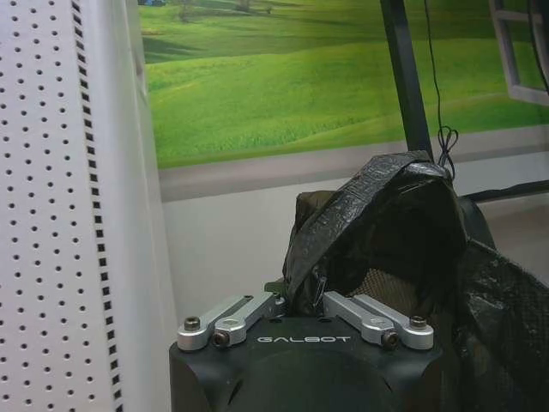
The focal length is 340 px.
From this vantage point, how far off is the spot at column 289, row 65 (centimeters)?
Around 93.2 centimeters.
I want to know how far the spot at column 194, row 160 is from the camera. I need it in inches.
It's 34.1 inches away.
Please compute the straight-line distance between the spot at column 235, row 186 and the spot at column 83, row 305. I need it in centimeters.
My estimate is 58.6 centimeters.
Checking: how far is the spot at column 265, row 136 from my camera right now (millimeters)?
That's 901 millimeters.
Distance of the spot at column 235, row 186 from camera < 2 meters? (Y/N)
Y.
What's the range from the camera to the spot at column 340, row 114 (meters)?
Maybe 0.942 meters.
